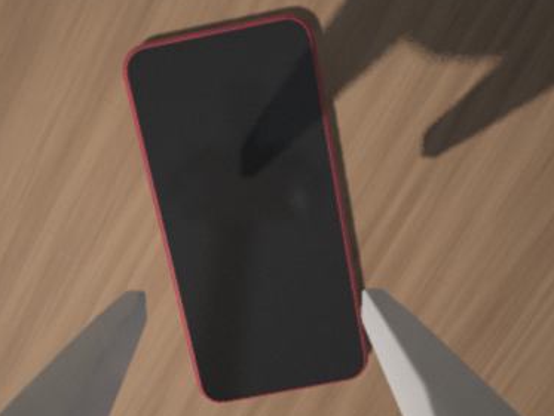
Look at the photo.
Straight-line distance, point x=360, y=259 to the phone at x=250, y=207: 2 in.
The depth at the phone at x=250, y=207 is 6 in.
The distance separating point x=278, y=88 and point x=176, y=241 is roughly 3 in.
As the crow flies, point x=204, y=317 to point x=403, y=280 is 3 in.
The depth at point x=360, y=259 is 7 in.
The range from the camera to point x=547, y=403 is 8 in.
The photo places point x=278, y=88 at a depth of 6 in.
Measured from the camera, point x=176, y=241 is 6 in away.
